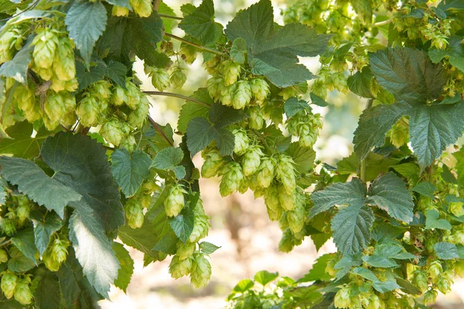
Is the green hop cone at pixel [286, 173] less than 200 centimetres out from the lens? Yes or no?
=> yes
Estimate how far from the lens the thin branch at pixel [177, 96] is. In cm, please. Round it.
=> approx. 90 centimetres
How far into the scene is the hop cone at pixel [230, 178], counting from the camera? In cm, please. Round it.
=> approx. 85 centimetres
Depth check: is point [6, 38] in front of point [365, 259] from the camera's point of view? Yes or no?
=> yes
Could you tell me how far apart the thin branch at pixel [177, 96] and the hop cone at pixel [230, 178] really are? In cm, please. Round it.
=> approx. 12 centimetres
